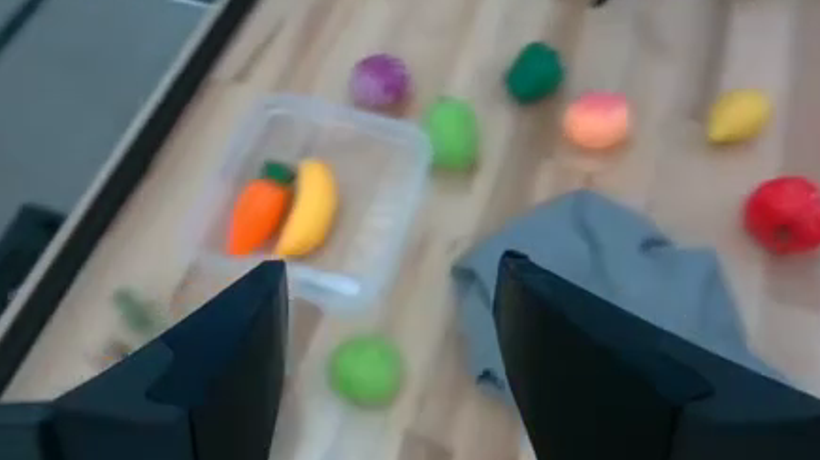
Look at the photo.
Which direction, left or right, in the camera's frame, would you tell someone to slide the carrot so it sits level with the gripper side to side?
right

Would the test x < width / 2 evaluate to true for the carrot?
yes

